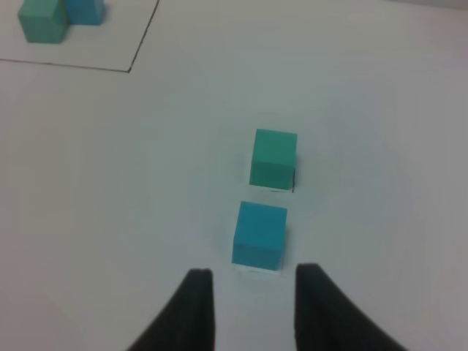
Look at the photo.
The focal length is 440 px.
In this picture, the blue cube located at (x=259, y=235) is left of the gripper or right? Right for the blue cube located at (x=259, y=235).
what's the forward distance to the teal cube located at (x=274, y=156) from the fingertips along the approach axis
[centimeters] 28.9 centimetres from the fingertips.
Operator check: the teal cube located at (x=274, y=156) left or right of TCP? The teal cube located at (x=274, y=156)? right.
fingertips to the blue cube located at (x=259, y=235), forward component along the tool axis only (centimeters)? 21.6 centimetres more.
